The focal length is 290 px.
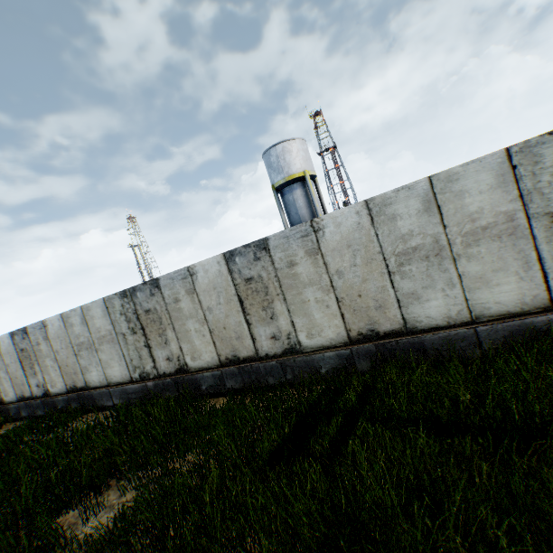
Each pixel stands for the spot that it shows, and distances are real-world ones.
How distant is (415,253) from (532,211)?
1942mm

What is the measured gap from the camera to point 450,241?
17.8 feet

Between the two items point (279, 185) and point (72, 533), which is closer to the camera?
point (72, 533)

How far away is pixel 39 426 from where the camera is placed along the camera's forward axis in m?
10.1

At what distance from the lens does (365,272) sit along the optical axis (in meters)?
6.13

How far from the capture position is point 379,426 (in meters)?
4.20

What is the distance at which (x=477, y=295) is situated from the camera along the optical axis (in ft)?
17.7

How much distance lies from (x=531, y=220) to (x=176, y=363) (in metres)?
9.03

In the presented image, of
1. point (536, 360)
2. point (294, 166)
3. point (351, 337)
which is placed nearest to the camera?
point (536, 360)

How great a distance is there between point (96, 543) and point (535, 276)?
803 cm

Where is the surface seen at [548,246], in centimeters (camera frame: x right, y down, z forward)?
(465, -52, 487)

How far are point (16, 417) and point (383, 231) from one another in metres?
16.9

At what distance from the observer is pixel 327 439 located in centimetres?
417

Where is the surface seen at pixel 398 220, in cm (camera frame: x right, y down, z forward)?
(244, -111, 571)

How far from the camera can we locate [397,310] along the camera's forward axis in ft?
19.7

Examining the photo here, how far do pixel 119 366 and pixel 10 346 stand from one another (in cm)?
636

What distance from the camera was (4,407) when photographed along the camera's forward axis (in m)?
13.2

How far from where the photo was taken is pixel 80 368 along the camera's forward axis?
1060 centimetres

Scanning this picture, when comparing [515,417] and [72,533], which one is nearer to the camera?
[515,417]

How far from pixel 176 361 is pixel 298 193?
19.2 m

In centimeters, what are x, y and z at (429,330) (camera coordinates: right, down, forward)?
(311, 109, 583)

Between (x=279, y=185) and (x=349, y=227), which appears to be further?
(x=279, y=185)

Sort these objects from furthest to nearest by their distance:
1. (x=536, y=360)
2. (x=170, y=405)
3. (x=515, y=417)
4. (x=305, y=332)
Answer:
(x=170, y=405), (x=305, y=332), (x=536, y=360), (x=515, y=417)
